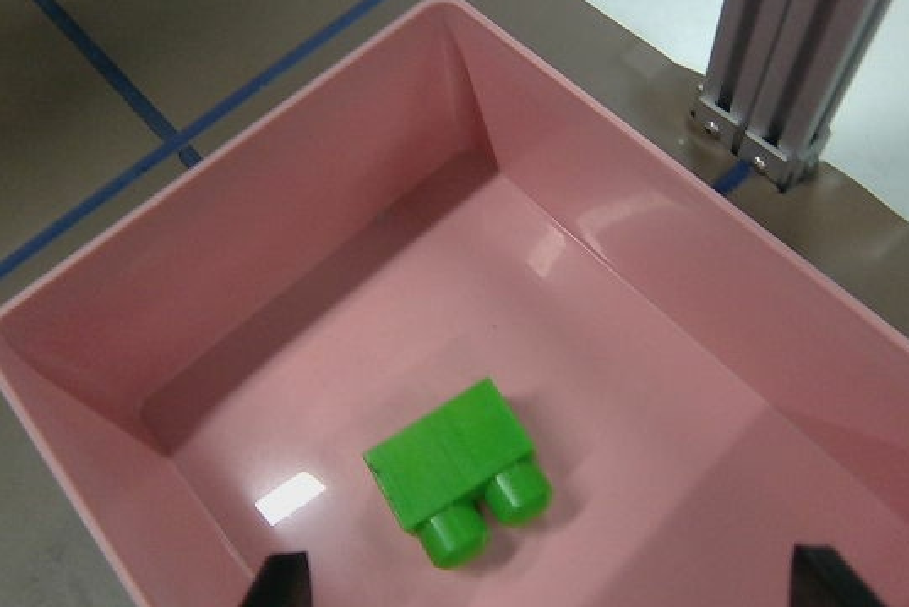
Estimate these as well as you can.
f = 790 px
**distance from fingertips to the green block at (463,453) in cm?**
The Euclidean distance from the gripper fingertips to the green block at (463,453) is 16.4 cm.

